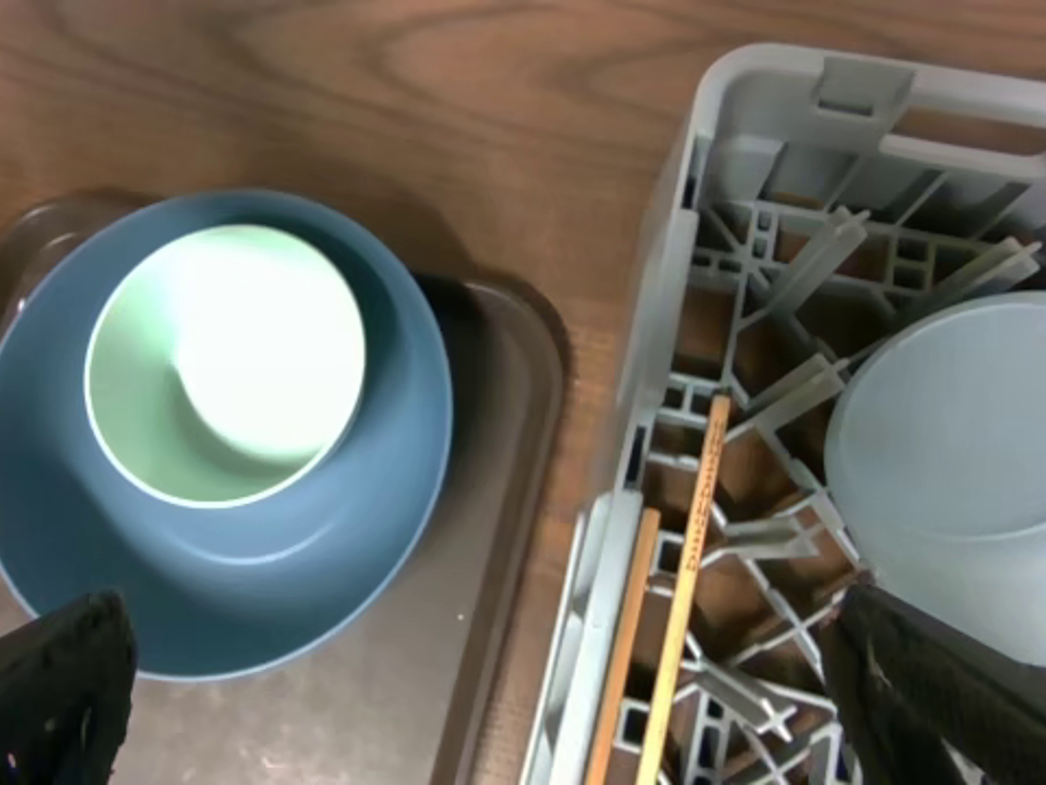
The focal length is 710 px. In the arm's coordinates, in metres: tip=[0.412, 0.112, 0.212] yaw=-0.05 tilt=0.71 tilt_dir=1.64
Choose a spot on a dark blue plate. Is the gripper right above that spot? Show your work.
Dark blue plate: at (245, 578)
Spot straight below the gripper: (522, 609)
Offset right in the image ~ -0.122 m
Offset up in the image ~ 0.013 m
Image right, in the arm's axes = (cos(yaw), sin(yaw)) = (cos(-0.05), sin(-0.05)) = (0.999, -0.050)
Image up, in the arm's axes = (-sin(yaw), cos(yaw)) = (0.050, 0.999)
Move = offset right * image right + offset up * image up = -0.122 * (0.999, -0.050) + 0.013 * (0.050, 0.999) = (-0.121, 0.019) m
Goal = tip + move = (0.412, 0.112) + (-0.121, 0.019) = (0.291, 0.131) m
Length of the move = sqrt((-0.121)**2 + 0.019**2) = 0.122 m
Lined up (within 0.02 m)? 0.122 >= 0.02, so no
